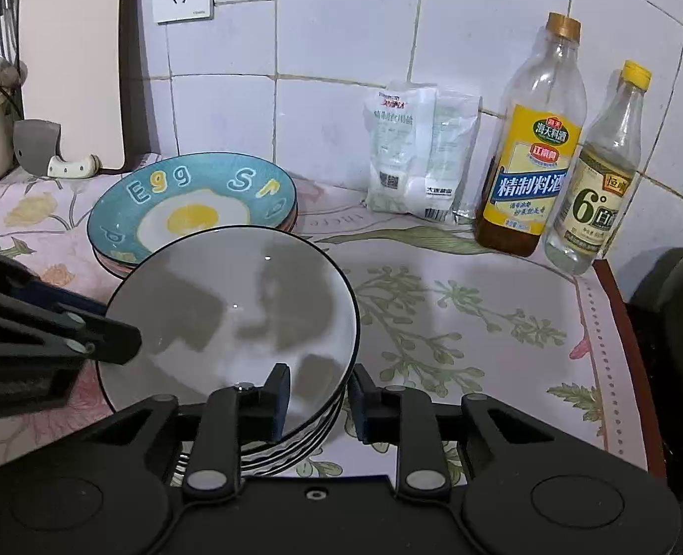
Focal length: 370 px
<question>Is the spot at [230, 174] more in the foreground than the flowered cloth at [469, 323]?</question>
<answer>No</answer>
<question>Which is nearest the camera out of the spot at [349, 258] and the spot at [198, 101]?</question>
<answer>spot at [349, 258]</answer>
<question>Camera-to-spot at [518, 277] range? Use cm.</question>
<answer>35.1</answer>
